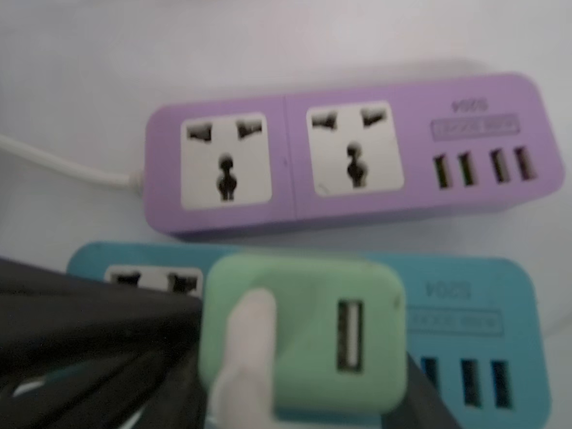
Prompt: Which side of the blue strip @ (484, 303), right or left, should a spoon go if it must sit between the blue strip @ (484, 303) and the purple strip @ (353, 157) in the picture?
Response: Left.

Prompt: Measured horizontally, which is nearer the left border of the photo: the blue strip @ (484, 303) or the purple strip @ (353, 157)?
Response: The purple strip.

